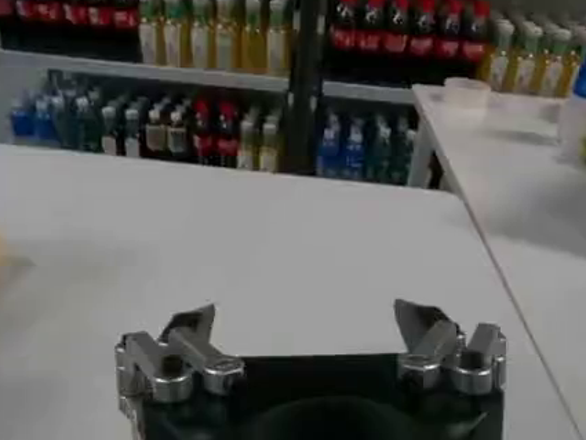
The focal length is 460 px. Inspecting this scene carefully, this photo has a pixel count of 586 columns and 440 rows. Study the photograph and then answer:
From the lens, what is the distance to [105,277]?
0.419 m

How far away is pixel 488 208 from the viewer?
1.954 feet

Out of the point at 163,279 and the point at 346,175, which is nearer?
the point at 163,279

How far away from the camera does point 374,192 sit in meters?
0.609

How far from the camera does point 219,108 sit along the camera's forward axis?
139.2cm

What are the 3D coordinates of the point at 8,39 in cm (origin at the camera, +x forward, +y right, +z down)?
(132.9, -83.2, -52.8)

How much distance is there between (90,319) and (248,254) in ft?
0.524

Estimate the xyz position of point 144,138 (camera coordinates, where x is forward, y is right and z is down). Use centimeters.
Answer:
(143.3, -46.7, -25.5)

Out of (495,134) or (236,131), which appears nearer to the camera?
(495,134)

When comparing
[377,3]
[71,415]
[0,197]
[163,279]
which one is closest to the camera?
[71,415]

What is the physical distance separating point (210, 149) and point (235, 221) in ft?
3.082

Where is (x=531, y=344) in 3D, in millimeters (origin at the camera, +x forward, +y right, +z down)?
(391, 206, 107)

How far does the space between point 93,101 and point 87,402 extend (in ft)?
4.349

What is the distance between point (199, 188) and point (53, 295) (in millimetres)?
229

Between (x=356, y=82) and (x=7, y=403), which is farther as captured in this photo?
(x=356, y=82)

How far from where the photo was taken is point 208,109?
1.382m

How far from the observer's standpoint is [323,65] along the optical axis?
4.032 feet

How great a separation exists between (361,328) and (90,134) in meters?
1.301

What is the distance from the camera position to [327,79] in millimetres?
1266

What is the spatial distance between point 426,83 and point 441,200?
80.0 centimetres

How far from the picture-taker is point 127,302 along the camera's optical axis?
1.295 ft

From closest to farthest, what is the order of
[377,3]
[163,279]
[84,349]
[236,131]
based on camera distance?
[84,349] → [163,279] → [377,3] → [236,131]

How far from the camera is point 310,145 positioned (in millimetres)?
1326
